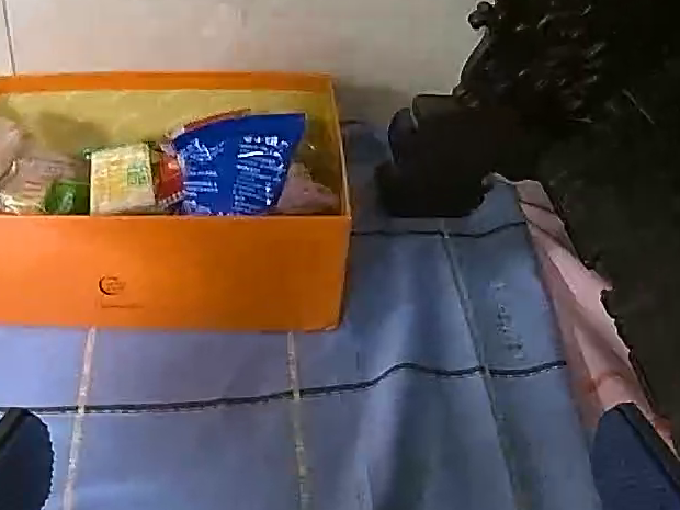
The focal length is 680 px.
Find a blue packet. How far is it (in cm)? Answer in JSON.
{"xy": [233, 160], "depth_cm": 44.9}
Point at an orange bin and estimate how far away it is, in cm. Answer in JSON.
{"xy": [178, 273], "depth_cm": 46.0}
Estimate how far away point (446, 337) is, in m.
0.512
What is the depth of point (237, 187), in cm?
44.8
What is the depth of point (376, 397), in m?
0.467
